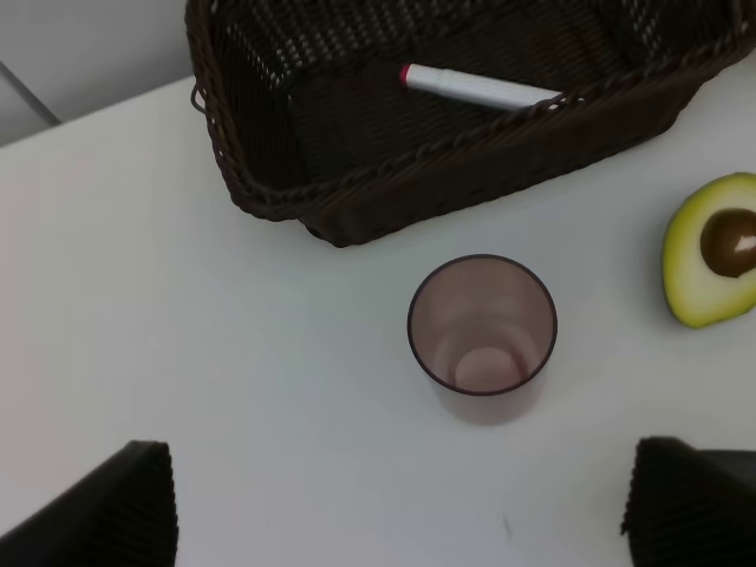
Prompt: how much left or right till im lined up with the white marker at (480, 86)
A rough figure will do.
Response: It comes to 6 cm right.

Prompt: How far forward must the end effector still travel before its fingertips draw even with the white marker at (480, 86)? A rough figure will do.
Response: 39 cm in the pointing direction.

